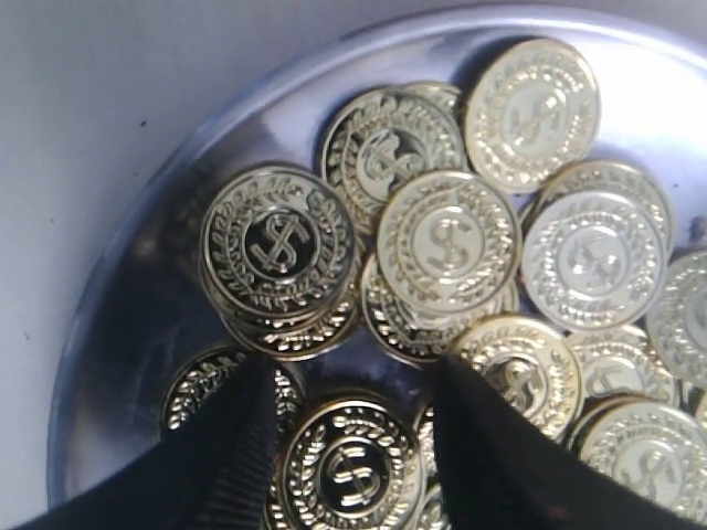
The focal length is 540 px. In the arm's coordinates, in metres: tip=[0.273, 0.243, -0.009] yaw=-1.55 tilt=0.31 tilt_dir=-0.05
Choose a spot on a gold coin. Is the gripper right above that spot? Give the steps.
Gold coin: pixel (526, 359)
Spot straight below the gripper: (357, 389)
Gap right in the image ~ 0.039 m
Gap up in the image ~ 0.006 m
Image right, in the arm's axes = (cos(yaw), sin(yaw)) = (cos(-1.55), sin(-1.55)) = (0.021, -1.000)
Image up, in the arm's axes = (-sin(yaw), cos(yaw)) = (1.000, 0.021)
Move = gap right * image right + gap up * image up = 0.039 * (0.021, -1.000) + 0.006 * (1.000, 0.021) = (0.007, -0.039) m
New position = tip + move = (0.273, 0.243) + (0.007, -0.039) = (0.280, 0.204) m
Length of the move = sqrt(0.007**2 + (-0.039)**2) = 0.040 m
Lined up (within 0.02 m)? 0.040 >= 0.02, so no
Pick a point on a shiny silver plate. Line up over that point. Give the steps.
Shiny silver plate: pixel (146, 319)
Spot straight below the gripper: (357, 389)
Gap right in the image ~ -0.047 m
Gap up in the image ~ 0.016 m
Image right, in the arm's axes = (cos(yaw), sin(yaw)) = (cos(-1.55), sin(-1.55)) = (0.021, -1.000)
Image up, in the arm's axes = (-sin(yaw), cos(yaw)) = (1.000, 0.021)
Move = gap right * image right + gap up * image up = -0.047 * (0.021, -1.000) + 0.016 * (1.000, 0.021) = (0.015, 0.047) m
New position = tip + move = (0.273, 0.243) + (0.015, 0.047) = (0.288, 0.290) m
Length of the move = sqrt(0.015**2 + 0.047**2) = 0.049 m
Lined up before moving (within 0.02 m)? 0.049 >= 0.02, so no
